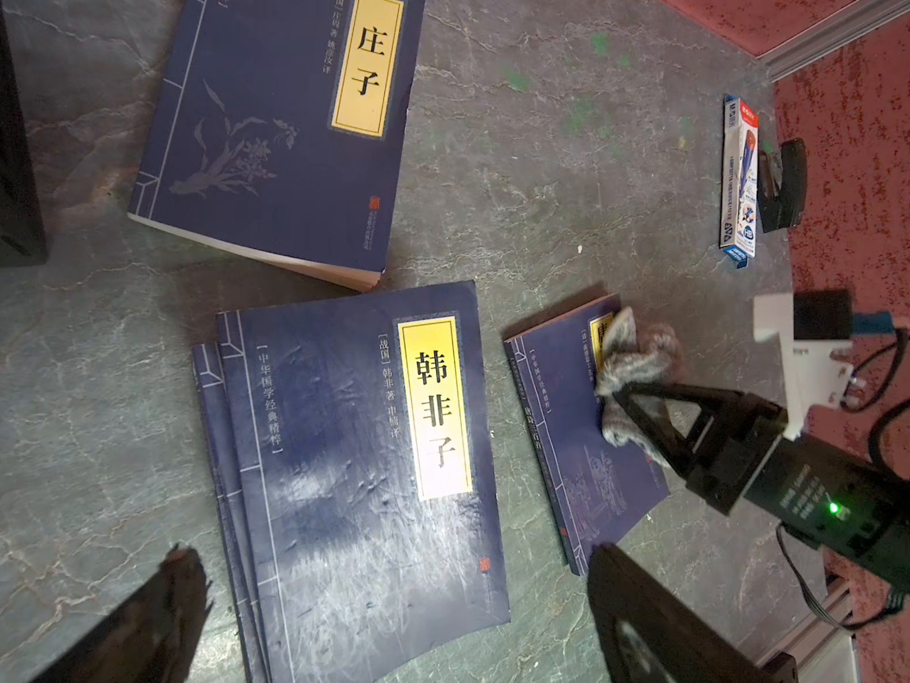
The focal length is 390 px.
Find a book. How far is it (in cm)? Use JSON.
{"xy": [272, 153], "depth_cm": 22.0}
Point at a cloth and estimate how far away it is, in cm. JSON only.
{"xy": [642, 357], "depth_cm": 31.5}
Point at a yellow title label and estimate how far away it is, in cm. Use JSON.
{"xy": [600, 324], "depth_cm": 34.6}
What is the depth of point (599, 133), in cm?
38.0
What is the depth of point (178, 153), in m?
0.203
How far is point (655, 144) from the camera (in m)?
0.421
